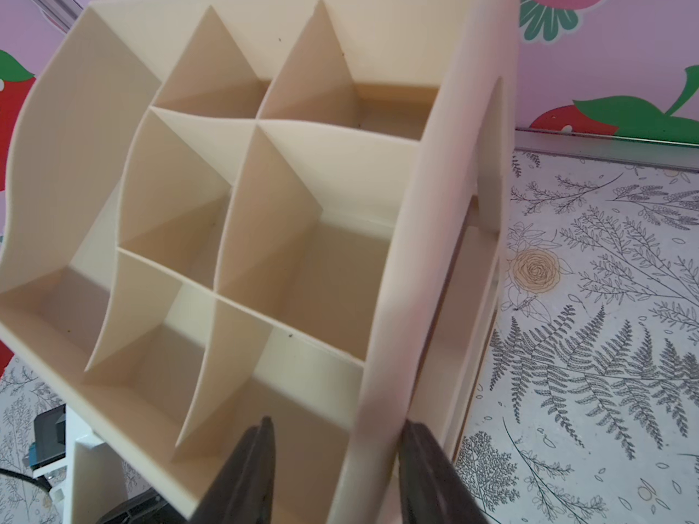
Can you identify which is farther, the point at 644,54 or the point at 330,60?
the point at 644,54

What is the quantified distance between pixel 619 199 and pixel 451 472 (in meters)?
0.348

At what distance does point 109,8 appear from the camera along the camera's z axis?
0.562 ft

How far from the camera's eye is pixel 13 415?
1.623 ft

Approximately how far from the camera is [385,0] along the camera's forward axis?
11.7 centimetres

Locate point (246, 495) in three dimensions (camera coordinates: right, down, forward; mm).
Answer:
(-21, 44, 77)

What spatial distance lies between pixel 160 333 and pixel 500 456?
268 millimetres

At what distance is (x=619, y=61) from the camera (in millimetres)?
303

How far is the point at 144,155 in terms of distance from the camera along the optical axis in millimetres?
145

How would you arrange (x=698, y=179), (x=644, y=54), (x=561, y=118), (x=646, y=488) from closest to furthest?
(x=646, y=488)
(x=644, y=54)
(x=698, y=179)
(x=561, y=118)

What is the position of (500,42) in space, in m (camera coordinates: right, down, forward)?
(0.039, -0.053, 0.095)

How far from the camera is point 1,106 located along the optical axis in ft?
1.616

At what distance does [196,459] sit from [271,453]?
5.8 cm

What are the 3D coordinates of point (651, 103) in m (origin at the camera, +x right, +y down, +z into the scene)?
(0.259, -0.129, 0.324)

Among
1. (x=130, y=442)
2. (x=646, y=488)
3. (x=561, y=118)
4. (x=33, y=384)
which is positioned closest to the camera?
(x=130, y=442)

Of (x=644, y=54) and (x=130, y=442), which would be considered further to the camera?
(x=644, y=54)

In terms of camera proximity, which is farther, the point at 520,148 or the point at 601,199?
the point at 520,148

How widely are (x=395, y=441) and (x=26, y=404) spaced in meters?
0.625

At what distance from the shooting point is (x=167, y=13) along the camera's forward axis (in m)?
0.161

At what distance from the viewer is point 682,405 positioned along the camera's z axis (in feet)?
0.914

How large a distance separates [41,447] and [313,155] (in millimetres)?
256

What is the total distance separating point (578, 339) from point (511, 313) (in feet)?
0.168

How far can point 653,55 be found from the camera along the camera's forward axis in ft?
0.950
